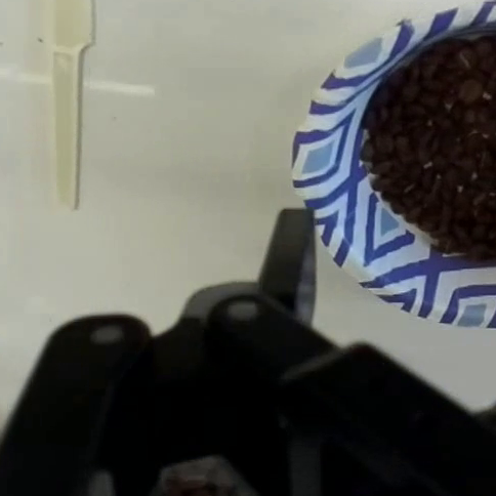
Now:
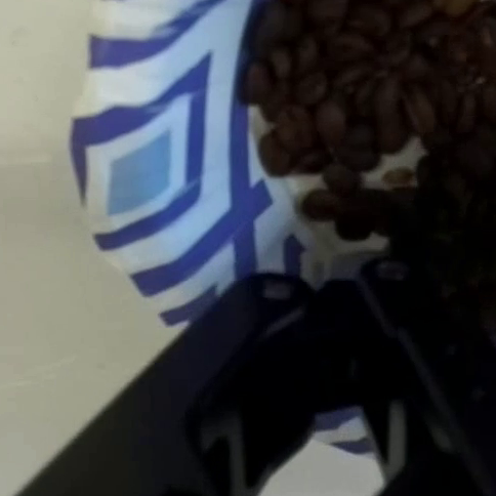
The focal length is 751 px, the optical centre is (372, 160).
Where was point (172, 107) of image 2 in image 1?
[336, 131]
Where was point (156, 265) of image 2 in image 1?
[316, 197]
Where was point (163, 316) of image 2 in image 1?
[315, 220]
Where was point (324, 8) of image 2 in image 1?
[407, 91]
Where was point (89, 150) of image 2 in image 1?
[301, 145]
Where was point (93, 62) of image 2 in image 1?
[311, 111]
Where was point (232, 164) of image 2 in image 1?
[353, 157]
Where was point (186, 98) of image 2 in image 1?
[341, 128]
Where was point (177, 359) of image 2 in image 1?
on the gripper
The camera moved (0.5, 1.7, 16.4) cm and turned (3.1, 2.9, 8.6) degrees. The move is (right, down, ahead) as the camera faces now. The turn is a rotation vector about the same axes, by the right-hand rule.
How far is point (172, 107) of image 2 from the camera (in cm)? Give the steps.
In image 1: (336, 131)
Lens distortion: small
Corrected for the turn = (336, 131) rotated by (-3.1, -2.9, -8.6) degrees = (297, 180)
Parallax in x = 297 - 172 = 125 px
Pixels from centre = 297 - 372 = -75 px
Depth = (focal length * move right - pixels from centre * move ahead) / parallax = (751 * 0.5 - (-75) * 16.4) / 125 = (375.5 - (-1230)) / 125 = 1605.5 / 125 = 12.8 cm
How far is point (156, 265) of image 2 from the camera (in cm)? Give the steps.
In image 1: (316, 197)
Lens distortion: small
Corrected for the turn = (316, 197) rotated by (-3.1, -2.9, -8.6) degrees = (287, 249)
Parallax in x = 287 - 156 = 131 px
Pixels from centre = 287 - 372 = -85 px
Depth = (focal length * move right - pixels from centre * move ahead) / parallax = (751 * 0.5 - (-85) * 16.4) / 131 = (375.5 - (-1394)) / 131 = 1769.5 / 131 = 13.5 cm
